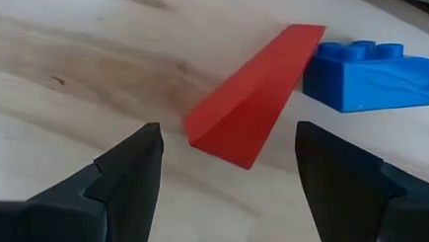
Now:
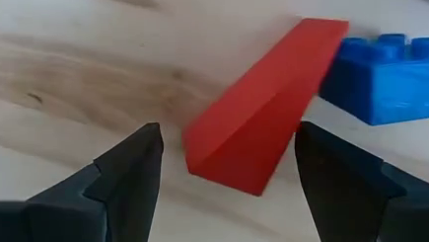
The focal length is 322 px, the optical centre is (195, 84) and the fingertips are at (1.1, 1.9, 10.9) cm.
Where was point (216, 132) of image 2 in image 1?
[214, 113]
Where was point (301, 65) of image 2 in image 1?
[285, 62]
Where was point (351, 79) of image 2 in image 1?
[326, 74]
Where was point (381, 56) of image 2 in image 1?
[350, 57]
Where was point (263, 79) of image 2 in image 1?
[255, 71]
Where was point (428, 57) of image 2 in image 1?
[389, 59]
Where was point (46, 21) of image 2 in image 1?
[74, 15]
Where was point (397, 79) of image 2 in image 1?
[364, 75]
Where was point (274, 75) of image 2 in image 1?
[264, 67]
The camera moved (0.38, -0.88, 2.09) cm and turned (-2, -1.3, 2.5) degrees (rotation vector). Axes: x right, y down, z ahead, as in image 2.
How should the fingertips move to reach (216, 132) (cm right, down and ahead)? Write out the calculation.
In image 1: (214, 113)
Lens distortion: small
Without the rotation = (214, 113) rotated by (2, 1.3, -2.5) degrees = (222, 101)
Shift in y = 101 - 132 = -31 px
Pixels from centre = 101 - 84 = 17 px
Depth = (focal length * move down - pixels from centre * move ahead) / shift = (322 * (-0.88) - 17 * 2.09) / (-31) = (-283.36 - 35.53) / (-31) = -318.89 / (-31) = 10.3 cm
Right of the camera = (x - centre x) * depth / focal length = (216 - 195) * 10.3 / 322 = 0.7 cm
Down from the camera = (y - centre y) * depth / focal length = (132 - 84) * 10.3 / 322 = 1.5 cm
Offset = (right, down, depth) - fingertips = (0.7, 1.5, 10.3) - (1.1, 1.9, 10.9) = (-0.4, -0.4, -0.6) cm
Would the fingertips close on that exact spot? yes
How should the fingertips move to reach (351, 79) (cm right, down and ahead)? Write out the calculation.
In image 1: (326, 74)
Lens distortion: small
Without the rotation = (326, 74) rotated by (2, 1.3, -2.5) degrees = (334, 57)
Shift in y = 57 - 79 = -22 px
Pixels from centre = 57 - 84 = -27 px
Depth = (focal length * move down - pixels from centre * move ahead) / shift = (322 * (-0.88) - (-27) * 2.09) / (-22) = (-283.36 - (-56.43)) / (-22) = -226.93 / (-22) = 10.3 cm
Right of the camera = (x - centre x) * depth / focal length = (351 - 195) * 10.3 / 322 = 5.0 cm
Down from the camera = (y - centre y) * depth / focal length = (79 - 84) * 10.3 / 322 = -0.2 cm
Offset = (right, down, depth) - fingertips = (5.0, -0.2, 10.3) - (1.1, 1.9, 10.9) = (3.9, -2.1, -0.6) cm
Would the fingertips close on that exact spot? no
